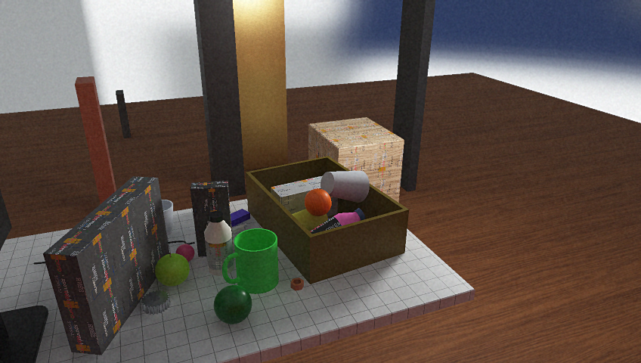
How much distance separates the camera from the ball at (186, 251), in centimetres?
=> 106.4
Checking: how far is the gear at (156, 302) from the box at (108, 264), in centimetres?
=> 14.4
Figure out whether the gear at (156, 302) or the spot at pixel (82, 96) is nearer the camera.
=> gear at (156, 302)
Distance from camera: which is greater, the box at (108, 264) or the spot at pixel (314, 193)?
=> spot at pixel (314, 193)
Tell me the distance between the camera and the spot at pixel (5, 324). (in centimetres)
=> 87.9
